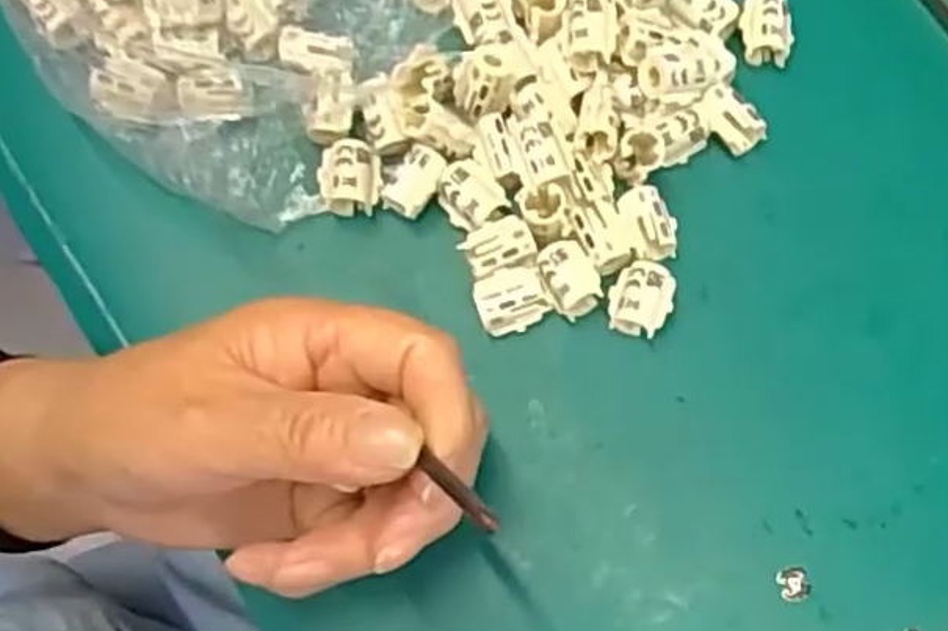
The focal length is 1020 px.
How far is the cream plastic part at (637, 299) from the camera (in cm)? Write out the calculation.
Edge pixels: (641, 260), (641, 338)
Physical size ≈ 2.5 cm
Size in the image = 338 - 260 = 78 px
Depth = focal length · physical size / size in the image = 1020 · 2.5 / 78 = 32.7 cm
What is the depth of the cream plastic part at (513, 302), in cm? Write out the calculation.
Edge pixels: (478, 317), (543, 284)
Physical size ≈ 2.3 cm
Size in the image = √((543 - 478)² + (317 - 284)²) = 73 px
Depth = focal length · physical size / size in the image = 1020 · 2.3 / 73 = 32.1 cm
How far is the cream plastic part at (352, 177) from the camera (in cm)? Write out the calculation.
Edge pixels: (348, 137), (348, 216)
Physical size ≈ 2.6 cm
Size in the image = 216 - 137 = 79 px
Depth = focal length · physical size / size in the image = 1020 · 2.6 / 79 = 33.6 cm
